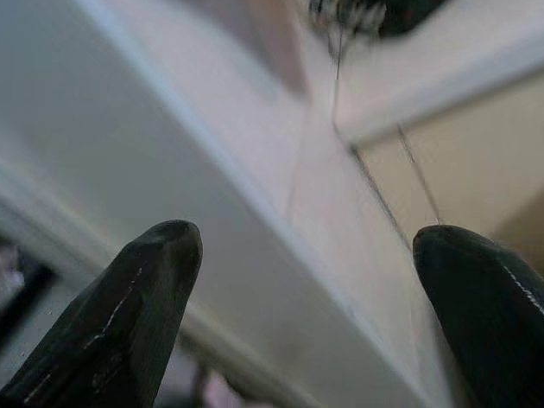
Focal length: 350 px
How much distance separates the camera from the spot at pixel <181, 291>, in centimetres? 9.0 centimetres
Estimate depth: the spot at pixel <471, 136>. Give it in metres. 0.440 metres
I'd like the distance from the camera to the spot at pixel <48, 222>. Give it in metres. 0.292 metres
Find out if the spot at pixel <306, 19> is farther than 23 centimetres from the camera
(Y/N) Y
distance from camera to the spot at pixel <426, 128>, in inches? 17.6 inches
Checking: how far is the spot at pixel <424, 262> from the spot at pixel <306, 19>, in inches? 19.7 inches
